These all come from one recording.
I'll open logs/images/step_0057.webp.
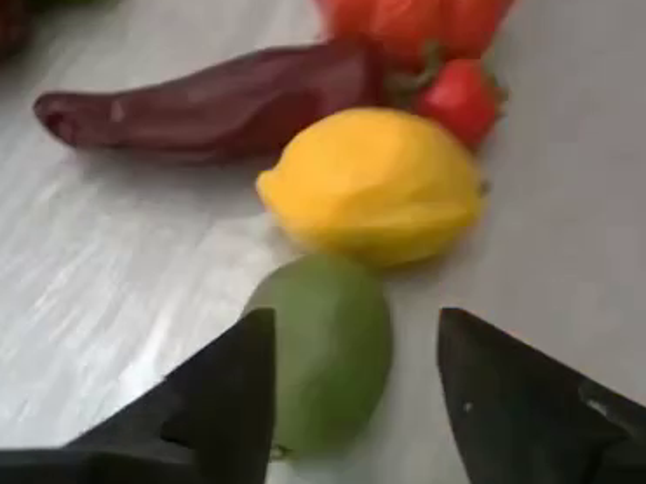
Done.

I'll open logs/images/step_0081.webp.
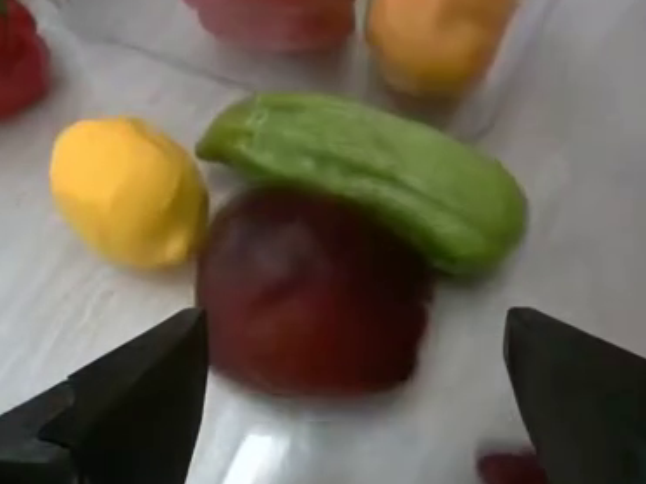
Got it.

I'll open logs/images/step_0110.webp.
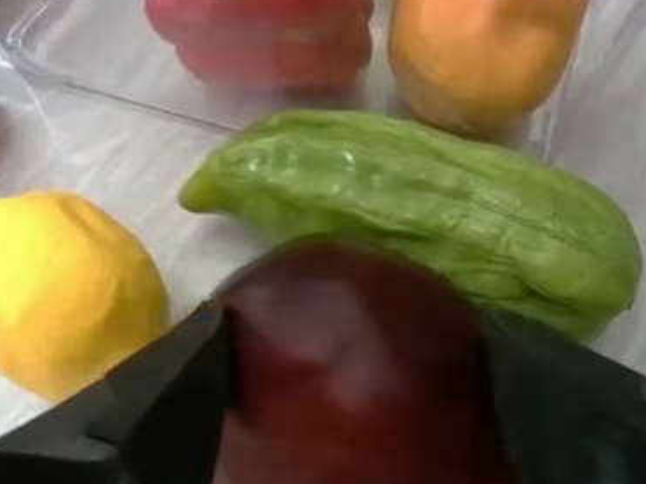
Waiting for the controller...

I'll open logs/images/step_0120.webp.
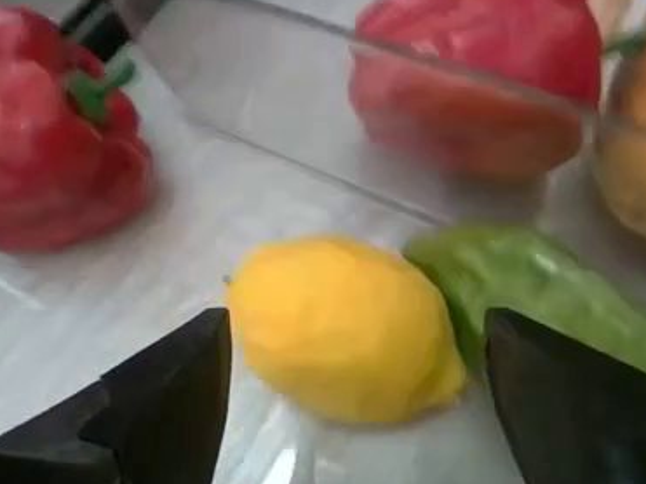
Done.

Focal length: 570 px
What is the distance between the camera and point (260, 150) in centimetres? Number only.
22.1
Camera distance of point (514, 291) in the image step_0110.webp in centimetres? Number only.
12.4
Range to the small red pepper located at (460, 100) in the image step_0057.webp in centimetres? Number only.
19.7
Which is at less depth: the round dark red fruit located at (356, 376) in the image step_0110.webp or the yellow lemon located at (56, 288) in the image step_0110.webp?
round dark red fruit
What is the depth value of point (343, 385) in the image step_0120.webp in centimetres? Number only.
14.8
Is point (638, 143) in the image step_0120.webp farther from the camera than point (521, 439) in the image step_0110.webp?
yes
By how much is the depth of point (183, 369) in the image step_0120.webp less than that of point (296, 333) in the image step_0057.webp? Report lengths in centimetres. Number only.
7.7
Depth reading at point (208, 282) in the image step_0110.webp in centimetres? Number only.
16.6
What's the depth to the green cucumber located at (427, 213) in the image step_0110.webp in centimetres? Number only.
12.6
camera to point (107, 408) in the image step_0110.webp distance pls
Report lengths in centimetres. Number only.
6.6
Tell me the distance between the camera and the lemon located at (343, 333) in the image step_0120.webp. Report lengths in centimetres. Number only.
14.5
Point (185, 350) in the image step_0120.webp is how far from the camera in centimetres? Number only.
8.4
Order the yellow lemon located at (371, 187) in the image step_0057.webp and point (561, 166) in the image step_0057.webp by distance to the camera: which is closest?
yellow lemon located at (371, 187) in the image step_0057.webp
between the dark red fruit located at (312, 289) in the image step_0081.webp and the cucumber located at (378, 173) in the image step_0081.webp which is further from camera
cucumber
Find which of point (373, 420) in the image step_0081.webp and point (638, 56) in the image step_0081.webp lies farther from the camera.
point (638, 56) in the image step_0081.webp
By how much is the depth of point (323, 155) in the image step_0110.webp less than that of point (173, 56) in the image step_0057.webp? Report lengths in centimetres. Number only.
10.8
